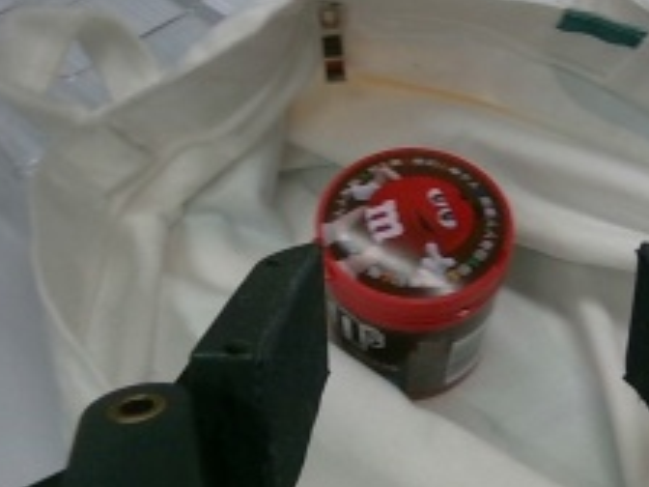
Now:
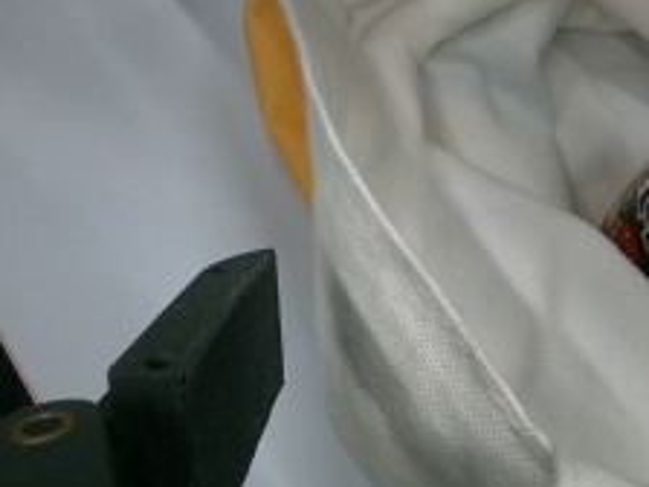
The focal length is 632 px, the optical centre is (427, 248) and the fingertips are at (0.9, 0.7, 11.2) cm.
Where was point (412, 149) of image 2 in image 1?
[148, 285]
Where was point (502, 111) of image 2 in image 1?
[245, 240]
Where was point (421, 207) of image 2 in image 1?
[149, 326]
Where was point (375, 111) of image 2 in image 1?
[127, 265]
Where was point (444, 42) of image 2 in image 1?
[188, 201]
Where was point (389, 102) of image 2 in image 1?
[137, 255]
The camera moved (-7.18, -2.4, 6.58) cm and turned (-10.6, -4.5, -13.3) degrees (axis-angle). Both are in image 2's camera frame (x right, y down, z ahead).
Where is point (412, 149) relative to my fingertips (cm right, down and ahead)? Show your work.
Match in image 1: (148, 285)
Lens distortion: small
Without the rotation = (148, 285) rotated by (10.6, 4.5, 13.3) degrees = (214, 110)
Shift in x = 214 - 412 = -198 px
Pixels from centre = 214 - 427 = -213 px
Depth = (focal length * move right - pixels from centre * move ahead) / shift = (632 * (-7.18) - (-213) * 6.58) / (-198) = (-4537.76 - (-1401.54)) / (-198) = -3136.22 / (-198) = 15.8 cm
Right of the camera = (x - centre x) * depth / focal length = (412 - 427) * 15.8 / 632 = -0.4 cm
Down from the camera = (y - centre y) * depth / focal length = (149 - 248) * 15.8 / 632 = -2.5 cm
From the fingertips = (right, down, depth) - fingertips = (-0.4, -2.5, 15.8) - (0.9, 0.7, 11.2) = (-1.3, -3.2, 4.6) cm
Between the fingers? no
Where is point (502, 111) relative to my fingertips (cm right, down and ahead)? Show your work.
Match in image 1: (245, 240)
Lens distortion: small
Without the rotation = (245, 240) rotated by (10.6, 4.5, 13.3) degrees = (314, 87)
Shift in x = 314 - 502 = -188 px
Pixels from centre = 314 - 427 = -113 px
Depth = (focal length * move right - pixels from centre * move ahead) / shift = (632 * (-7.18) - (-113) * 6.58) / (-188) = (-4537.76 - (-743.54)) / (-188) = -3794.22 / (-188) = 20.2 cm
Right of the camera = (x - centre x) * depth / focal length = (502 - 427) * 20.2 / 632 = 2.4 cm
Down from the camera = (y - centre y) * depth / focal length = (111 - 248) * 20.2 / 632 = -4.4 cm
From the fingertips = (right, down, depth) - fingertips = (2.4, -4.4, 20.2) - (0.9, 0.7, 11.2) = (1.5, -5.1, 9.0) cm
Between the fingers? no
